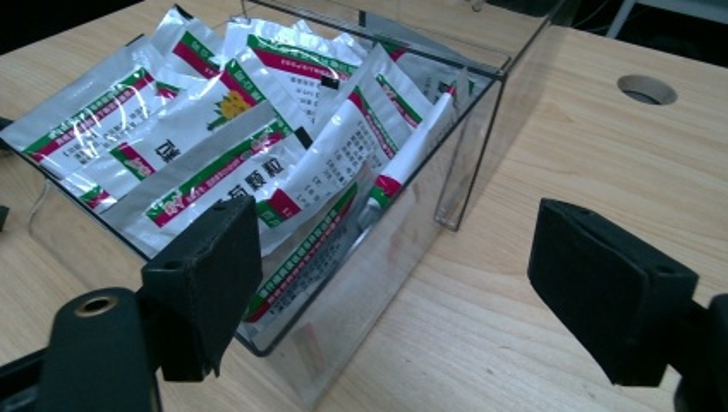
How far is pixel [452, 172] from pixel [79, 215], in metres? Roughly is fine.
around 0.24 metres

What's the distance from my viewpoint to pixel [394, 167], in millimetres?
around 145 millimetres

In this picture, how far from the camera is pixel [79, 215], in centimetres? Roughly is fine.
around 25 centimetres

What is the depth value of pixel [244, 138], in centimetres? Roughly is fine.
around 14 centimetres

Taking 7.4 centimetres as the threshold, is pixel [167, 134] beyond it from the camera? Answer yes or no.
yes

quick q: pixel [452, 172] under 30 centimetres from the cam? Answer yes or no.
yes

